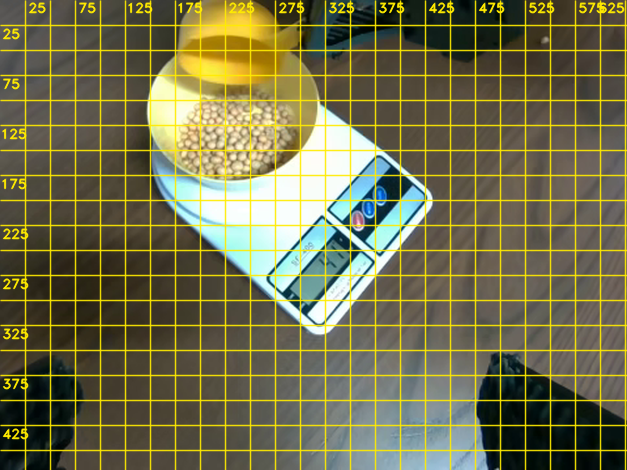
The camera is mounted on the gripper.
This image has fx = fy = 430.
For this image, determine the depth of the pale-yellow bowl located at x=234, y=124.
About 322mm.
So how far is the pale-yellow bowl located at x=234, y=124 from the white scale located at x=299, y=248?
I'd say 108mm.
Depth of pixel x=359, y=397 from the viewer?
Roughly 314mm.
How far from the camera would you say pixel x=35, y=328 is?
Somewhere near 308mm.
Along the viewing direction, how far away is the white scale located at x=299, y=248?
Roughly 325mm.
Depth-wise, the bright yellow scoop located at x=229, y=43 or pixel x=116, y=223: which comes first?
The nearer one is the bright yellow scoop located at x=229, y=43.
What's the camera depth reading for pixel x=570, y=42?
It's about 443mm away.
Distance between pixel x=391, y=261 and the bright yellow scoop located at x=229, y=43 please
Around 205mm.
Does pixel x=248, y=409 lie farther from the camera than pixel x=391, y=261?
No
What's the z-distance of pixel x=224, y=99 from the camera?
Around 332mm.
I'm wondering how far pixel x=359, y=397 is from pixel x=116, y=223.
roughly 237mm
